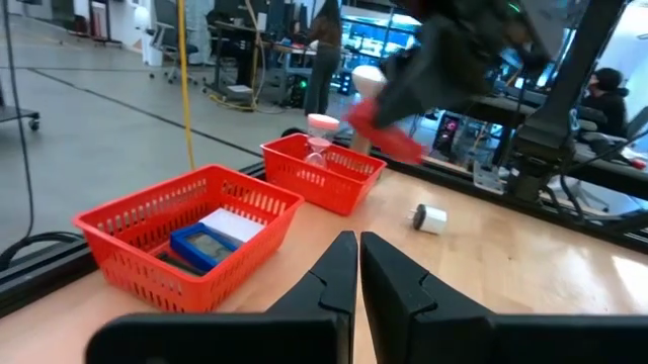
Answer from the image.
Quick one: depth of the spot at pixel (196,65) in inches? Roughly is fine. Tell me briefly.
About 199 in.
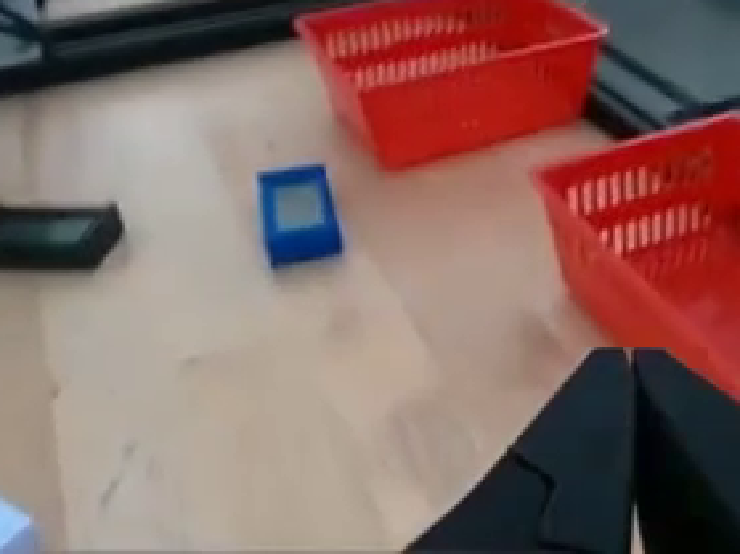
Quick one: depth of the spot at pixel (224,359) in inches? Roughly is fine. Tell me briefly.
About 15 in.
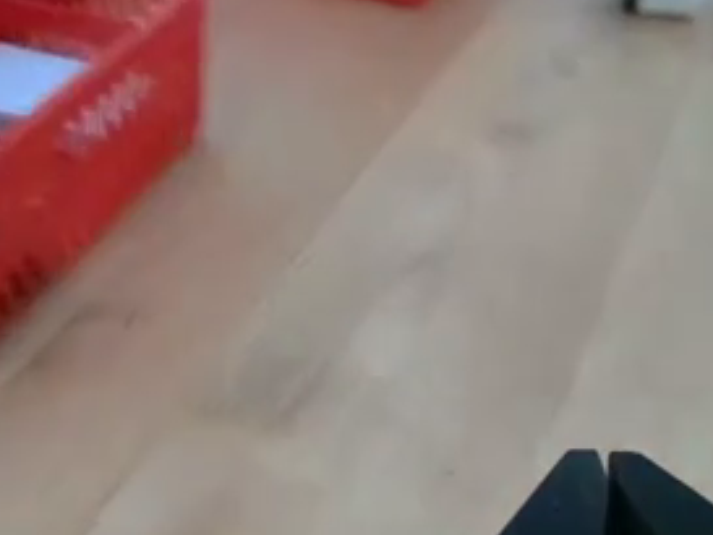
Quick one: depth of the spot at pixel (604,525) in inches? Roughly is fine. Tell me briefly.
About 3 in.
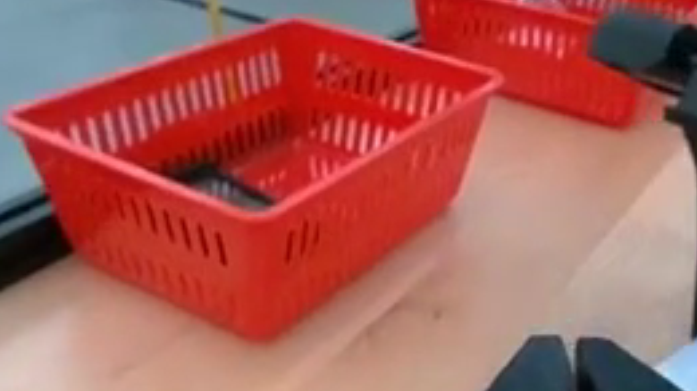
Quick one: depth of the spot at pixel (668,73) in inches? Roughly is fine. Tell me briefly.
About 11 in.
